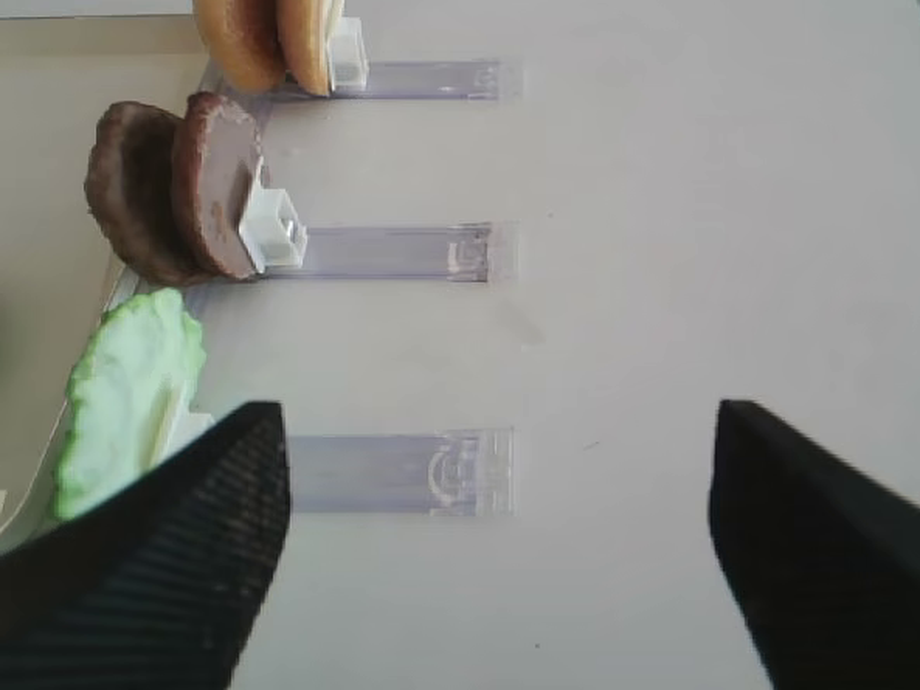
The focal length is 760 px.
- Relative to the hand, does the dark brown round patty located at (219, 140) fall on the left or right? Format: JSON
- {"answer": "left"}
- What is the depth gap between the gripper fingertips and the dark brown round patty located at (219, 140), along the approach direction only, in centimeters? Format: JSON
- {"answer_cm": 25}
